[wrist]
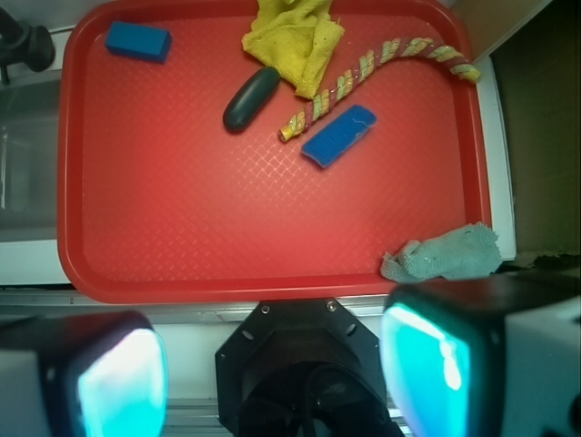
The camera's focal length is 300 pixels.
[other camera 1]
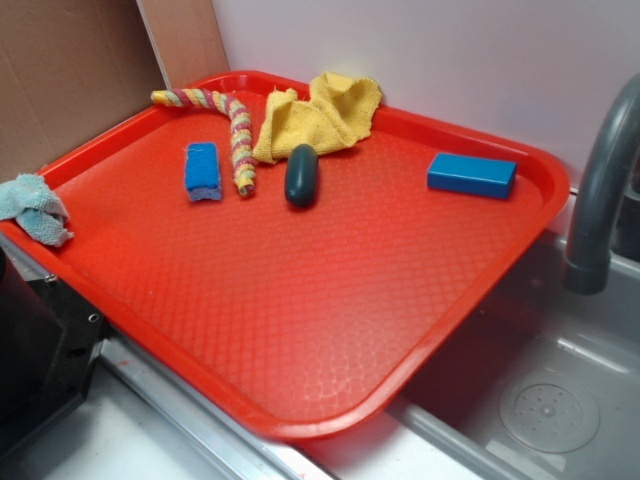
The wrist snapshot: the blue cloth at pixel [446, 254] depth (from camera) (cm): 24.9
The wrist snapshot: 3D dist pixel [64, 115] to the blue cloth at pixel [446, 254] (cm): 36.8
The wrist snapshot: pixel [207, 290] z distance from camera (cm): 26.3
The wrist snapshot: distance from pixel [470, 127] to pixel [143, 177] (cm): 31.9
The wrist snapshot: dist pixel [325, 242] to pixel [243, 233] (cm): 7.7
